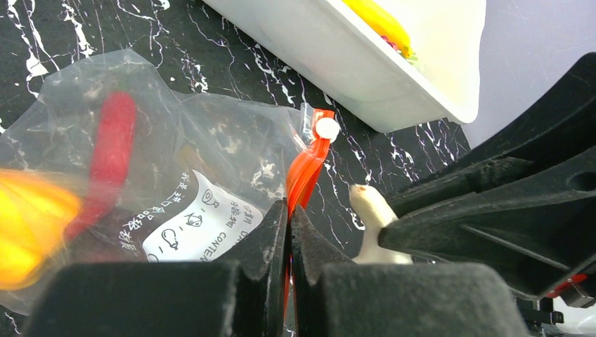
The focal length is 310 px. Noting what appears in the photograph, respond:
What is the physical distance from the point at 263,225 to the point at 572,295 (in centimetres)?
14.7

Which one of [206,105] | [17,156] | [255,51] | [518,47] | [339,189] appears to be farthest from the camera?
[518,47]

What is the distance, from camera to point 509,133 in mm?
143

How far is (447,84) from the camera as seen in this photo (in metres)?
0.456

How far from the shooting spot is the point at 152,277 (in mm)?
33

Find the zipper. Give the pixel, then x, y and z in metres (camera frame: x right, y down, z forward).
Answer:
(303, 172), at (0.006, 0.000, 0.148)

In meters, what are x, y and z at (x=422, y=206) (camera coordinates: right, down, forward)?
(0.064, 0.017, 0.150)

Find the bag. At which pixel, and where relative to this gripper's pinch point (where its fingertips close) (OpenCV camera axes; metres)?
[232,133], offset (-0.071, -0.064, 0.219)

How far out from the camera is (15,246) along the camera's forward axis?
225 millimetres

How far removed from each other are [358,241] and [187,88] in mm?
308

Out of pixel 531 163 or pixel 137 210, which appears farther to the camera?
pixel 137 210

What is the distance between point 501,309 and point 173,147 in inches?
13.37

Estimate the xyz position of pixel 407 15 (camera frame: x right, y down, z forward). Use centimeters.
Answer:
(22.1, -29.8, 57.6)

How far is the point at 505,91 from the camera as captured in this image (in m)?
0.617

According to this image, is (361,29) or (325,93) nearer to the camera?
(361,29)

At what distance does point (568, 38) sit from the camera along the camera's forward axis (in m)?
0.520

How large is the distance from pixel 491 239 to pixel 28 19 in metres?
0.409

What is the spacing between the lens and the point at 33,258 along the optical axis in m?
0.232

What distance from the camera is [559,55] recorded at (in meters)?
0.536
